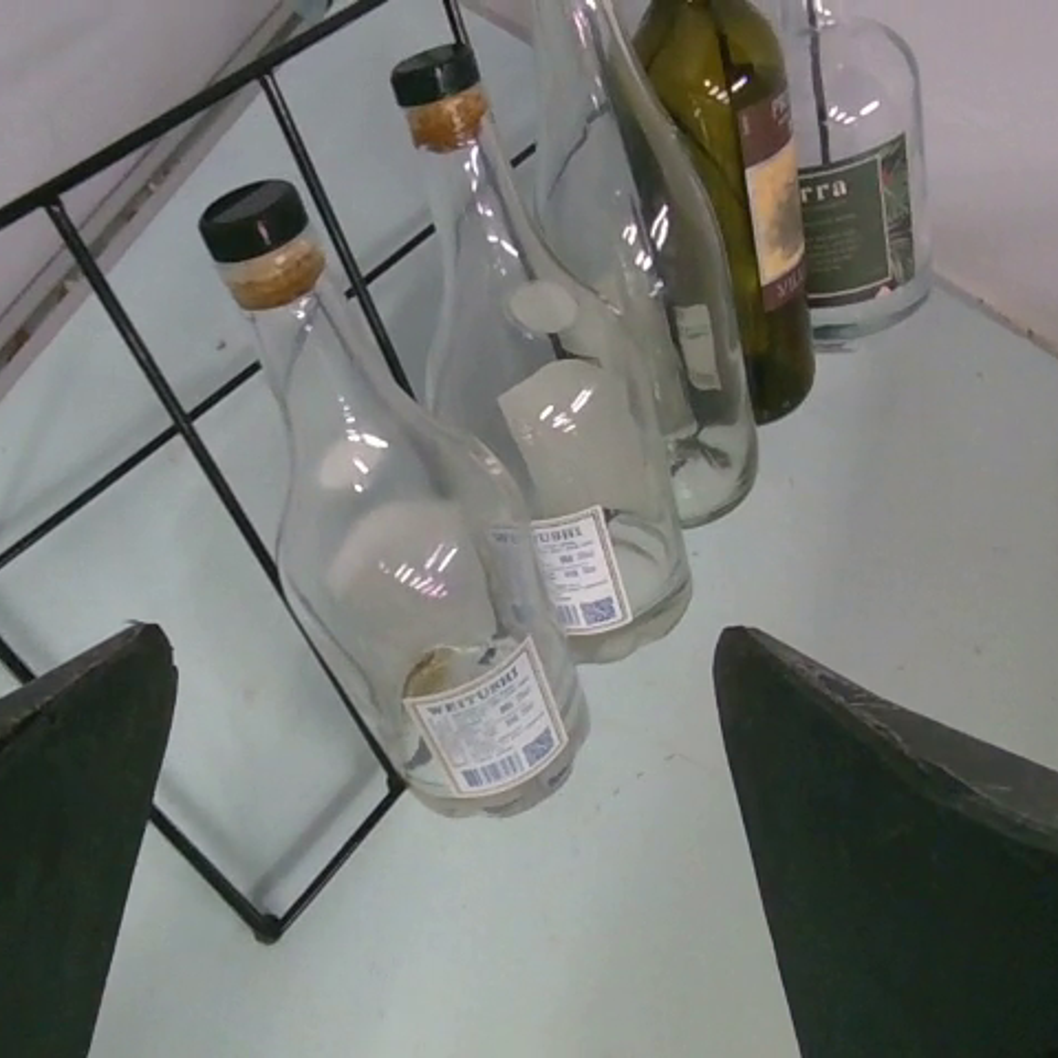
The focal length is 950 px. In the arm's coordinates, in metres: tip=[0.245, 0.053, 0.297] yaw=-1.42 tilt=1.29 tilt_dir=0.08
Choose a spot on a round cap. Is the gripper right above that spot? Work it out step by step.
Round cap: at (252, 221)
Spot straight below the gripper: (280, 823)
Gap right in the picture: about -0.035 m
Gap up in the picture: about 0.126 m
Picture right, in the arm's axes = (cos(yaw), sin(yaw)) = (cos(-1.42), sin(-1.42)) = (0.150, -0.989)
Picture up, in the arm's axes = (-sin(yaw), cos(yaw)) = (0.989, 0.150)
Move = gap right * picture right + gap up * picture up = -0.035 * (0.150, -0.989) + 0.126 * (0.989, 0.150) = (0.119, 0.054) m
New position = tip + move = (0.245, 0.053) + (0.119, 0.054) = (0.364, 0.107) m
Distance to move = sqrt(0.119^2 + 0.054^2) = 0.131 m
Lined up (within 0.02 m)? 0.131 >= 0.02, so no
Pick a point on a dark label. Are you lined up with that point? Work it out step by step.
Dark label: at (854, 192)
Spot straight below the gripper: (280, 823)
Gap right in the picture: about 0.256 m
Gap up in the picture: about 0.297 m
Picture right, in the arm's axes = (cos(yaw), sin(yaw)) = (cos(-1.42), sin(-1.42)) = (0.150, -0.989)
Picture up, in the arm's axes = (-sin(yaw), cos(yaw)) = (0.989, 0.150)
Move = gap right * picture right + gap up * picture up = 0.256 * (0.150, -0.989) + 0.297 * (0.989, 0.150) = (0.332, -0.209) m
New position = tip + move = (0.245, 0.053) + (0.332, -0.209) = (0.577, -0.156) m
Distance to move = sqrt(0.332^2 + (-0.209)^2) = 0.392 m
Lined up (within 0.02 m)? 0.392 >= 0.02, so no
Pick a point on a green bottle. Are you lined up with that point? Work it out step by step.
Green bottle: at (726, 76)
Spot straight below the gripper: (280, 823)
Gap right in the picture: about 0.157 m
Gap up in the picture: about 0.296 m
Picture right, in the arm's axes = (cos(yaw), sin(yaw)) = (cos(-1.42), sin(-1.42)) = (0.150, -0.989)
Picture up, in the arm's axes = (-sin(yaw), cos(yaw)) = (0.989, 0.150)
Move = gap right * picture right + gap up * picture up = 0.157 * (0.150, -0.989) + 0.296 * (0.989, 0.150) = (0.316, -0.111) m
New position = tip + move = (0.245, 0.053) + (0.316, -0.111) = (0.561, -0.058) m
Distance to move = sqrt(0.316^2 + (-0.111)^2) = 0.335 m
Lined up (within 0.02 m)? 0.335 >= 0.02, so no
